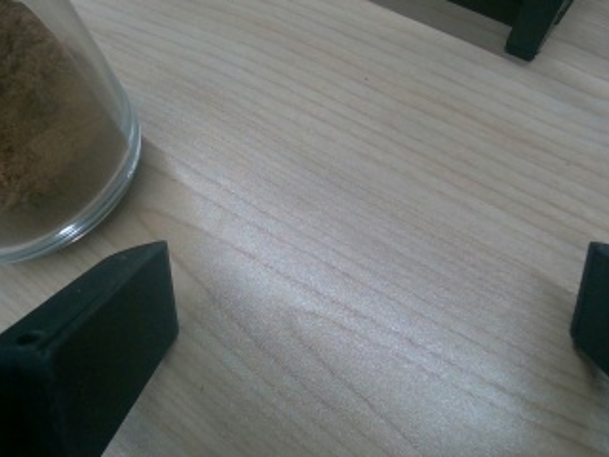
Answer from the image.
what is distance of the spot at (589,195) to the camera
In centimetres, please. roughly 13.1 centimetres
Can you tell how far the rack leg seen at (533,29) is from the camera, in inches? roughly 5.6 inches
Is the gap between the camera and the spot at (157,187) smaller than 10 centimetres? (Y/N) N
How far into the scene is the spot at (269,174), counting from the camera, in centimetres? roughly 14.3 centimetres
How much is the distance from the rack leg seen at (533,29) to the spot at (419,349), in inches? roughly 4.8 inches
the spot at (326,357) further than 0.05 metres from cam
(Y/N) Y
